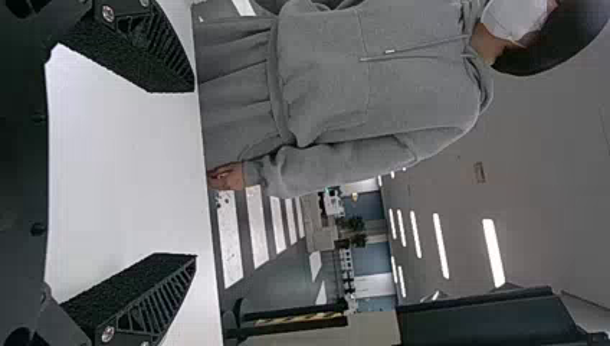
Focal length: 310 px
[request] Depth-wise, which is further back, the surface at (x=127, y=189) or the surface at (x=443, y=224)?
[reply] the surface at (x=443, y=224)
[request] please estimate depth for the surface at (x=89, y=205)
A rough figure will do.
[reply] around 0.3m
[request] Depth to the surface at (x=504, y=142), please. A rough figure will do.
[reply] around 3.2m
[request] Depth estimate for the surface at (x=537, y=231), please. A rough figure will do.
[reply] around 2.9m
